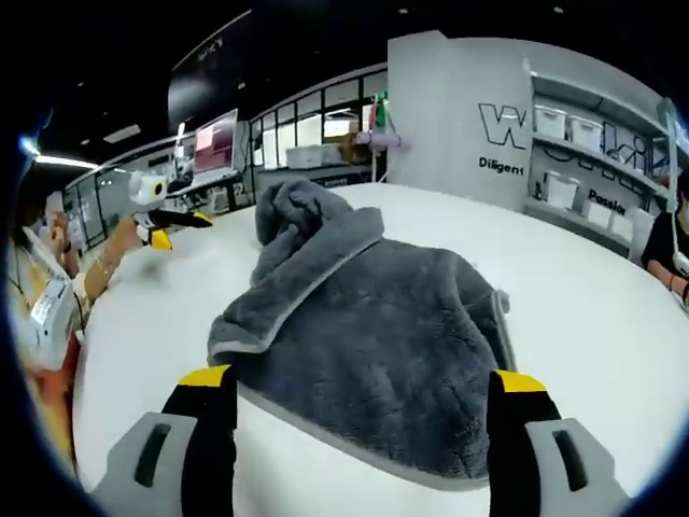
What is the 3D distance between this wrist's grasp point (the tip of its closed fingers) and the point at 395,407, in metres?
0.043

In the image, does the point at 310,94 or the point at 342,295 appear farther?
the point at 310,94

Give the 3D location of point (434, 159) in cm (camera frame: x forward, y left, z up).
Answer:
(227.1, -87.4, 123.6)

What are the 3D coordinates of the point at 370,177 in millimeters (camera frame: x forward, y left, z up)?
(2659, -170, 1135)

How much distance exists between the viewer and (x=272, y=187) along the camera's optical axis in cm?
35.0

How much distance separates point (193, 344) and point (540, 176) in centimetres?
261.9

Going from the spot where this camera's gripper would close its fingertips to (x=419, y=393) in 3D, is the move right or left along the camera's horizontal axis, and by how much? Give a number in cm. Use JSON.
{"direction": "right", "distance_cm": 3.4}

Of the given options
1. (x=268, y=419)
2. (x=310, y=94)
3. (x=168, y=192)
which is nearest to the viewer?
(x=268, y=419)

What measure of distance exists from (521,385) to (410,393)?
9.0 centimetres

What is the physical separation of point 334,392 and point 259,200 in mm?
324

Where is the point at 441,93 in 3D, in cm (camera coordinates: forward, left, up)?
(184.7, -94.3, 195.9)

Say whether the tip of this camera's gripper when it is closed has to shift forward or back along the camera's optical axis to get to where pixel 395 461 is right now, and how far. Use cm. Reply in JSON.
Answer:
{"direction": "back", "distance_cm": 2.8}

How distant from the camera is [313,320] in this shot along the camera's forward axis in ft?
0.699

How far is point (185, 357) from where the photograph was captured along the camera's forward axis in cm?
17.0

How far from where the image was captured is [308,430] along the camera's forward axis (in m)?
0.126

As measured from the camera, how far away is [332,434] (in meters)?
0.121

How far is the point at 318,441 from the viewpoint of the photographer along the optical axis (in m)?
0.120

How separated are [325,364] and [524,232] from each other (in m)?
0.606

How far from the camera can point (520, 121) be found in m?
1.486

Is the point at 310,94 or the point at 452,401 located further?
the point at 310,94

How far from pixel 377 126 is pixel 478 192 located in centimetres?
130.2

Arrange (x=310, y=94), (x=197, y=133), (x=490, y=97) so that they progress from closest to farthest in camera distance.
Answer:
(x=197, y=133) < (x=490, y=97) < (x=310, y=94)

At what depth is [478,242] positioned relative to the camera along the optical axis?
0.416 metres

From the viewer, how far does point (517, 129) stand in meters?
1.558

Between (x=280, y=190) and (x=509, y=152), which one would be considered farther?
(x=509, y=152)

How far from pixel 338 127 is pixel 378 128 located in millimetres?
2152

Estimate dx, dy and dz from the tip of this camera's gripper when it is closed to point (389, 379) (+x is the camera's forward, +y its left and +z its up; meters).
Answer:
(0.029, -0.013, -0.028)
